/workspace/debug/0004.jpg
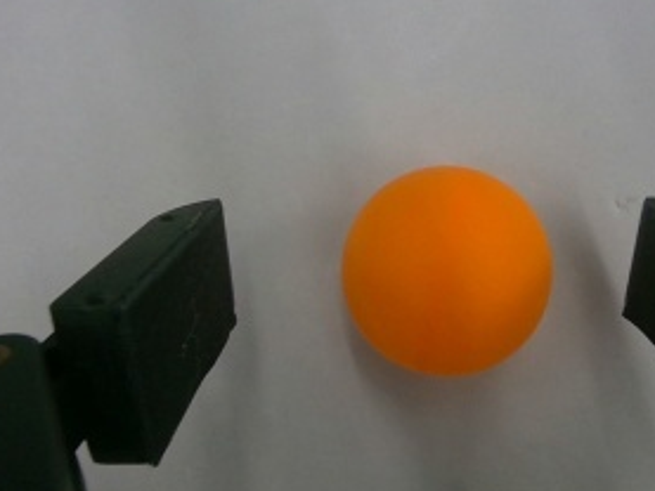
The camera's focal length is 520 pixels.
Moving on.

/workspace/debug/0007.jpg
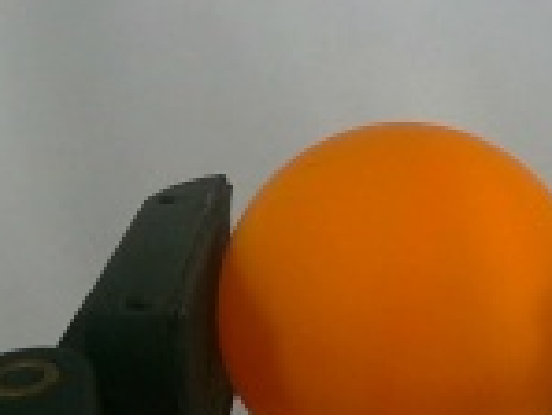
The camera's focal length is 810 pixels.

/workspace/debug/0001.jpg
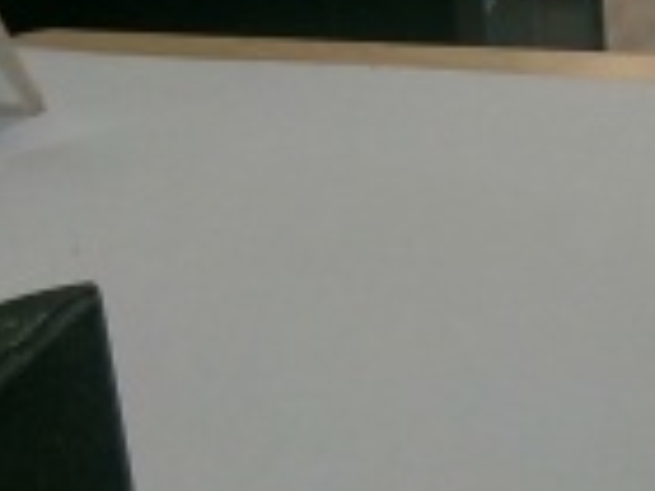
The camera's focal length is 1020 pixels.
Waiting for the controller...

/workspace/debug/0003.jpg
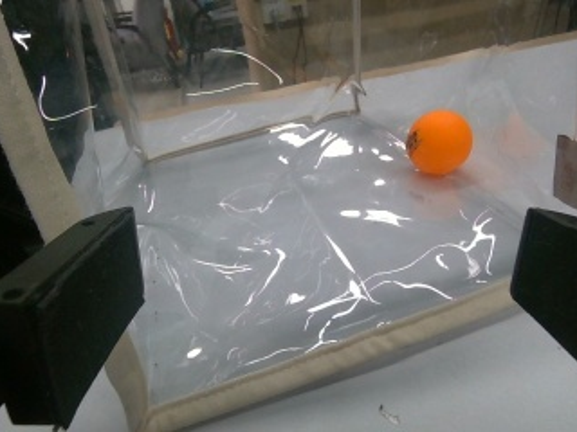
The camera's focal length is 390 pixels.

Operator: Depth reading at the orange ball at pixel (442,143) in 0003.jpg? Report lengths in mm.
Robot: 250
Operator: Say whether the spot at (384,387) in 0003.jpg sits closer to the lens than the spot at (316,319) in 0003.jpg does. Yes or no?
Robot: yes
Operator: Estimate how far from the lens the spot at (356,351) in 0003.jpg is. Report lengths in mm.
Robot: 155
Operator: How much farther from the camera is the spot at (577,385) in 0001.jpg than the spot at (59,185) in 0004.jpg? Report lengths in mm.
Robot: 104
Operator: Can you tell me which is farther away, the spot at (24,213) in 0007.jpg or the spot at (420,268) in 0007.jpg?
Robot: spot at (24,213) in 0007.jpg
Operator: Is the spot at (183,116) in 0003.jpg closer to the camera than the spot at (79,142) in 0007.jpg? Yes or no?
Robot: no
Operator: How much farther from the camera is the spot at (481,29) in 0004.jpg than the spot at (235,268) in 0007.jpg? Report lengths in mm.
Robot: 32
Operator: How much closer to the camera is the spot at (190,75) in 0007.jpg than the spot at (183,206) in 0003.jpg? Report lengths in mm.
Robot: 75
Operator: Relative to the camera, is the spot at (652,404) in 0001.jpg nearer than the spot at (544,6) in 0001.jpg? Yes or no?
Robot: yes
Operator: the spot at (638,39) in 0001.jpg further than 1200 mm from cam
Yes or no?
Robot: yes
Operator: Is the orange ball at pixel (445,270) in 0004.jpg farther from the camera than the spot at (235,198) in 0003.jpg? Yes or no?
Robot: no
